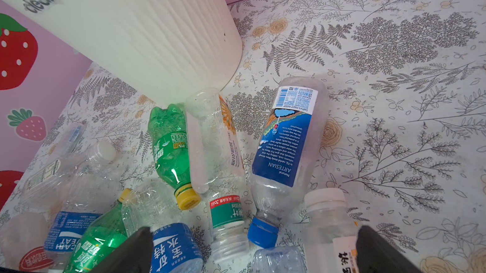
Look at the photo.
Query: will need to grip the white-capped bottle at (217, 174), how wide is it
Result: roughly 6.4 centimetres
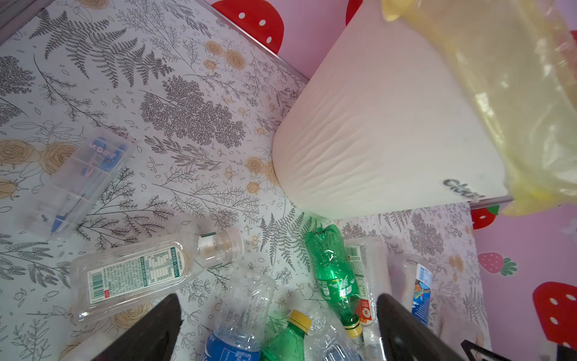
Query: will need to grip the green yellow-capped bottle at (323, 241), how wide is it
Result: roughly 5.7 centimetres
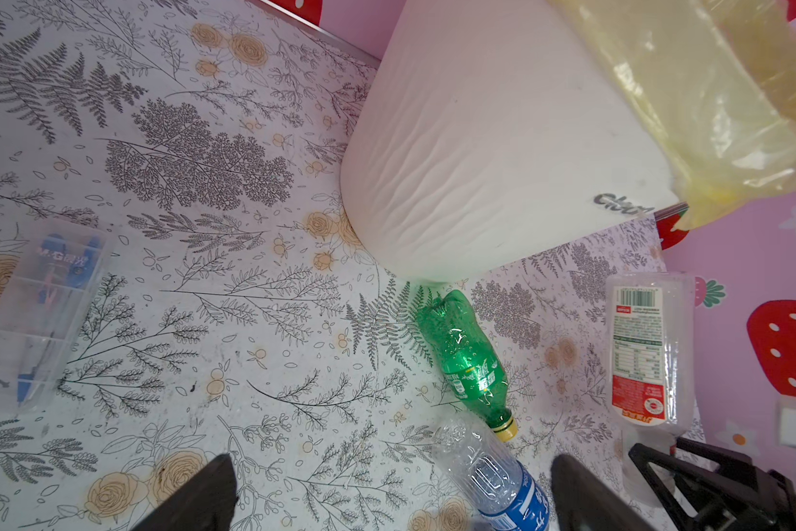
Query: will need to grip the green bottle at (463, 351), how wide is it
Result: roughly 5.7 centimetres
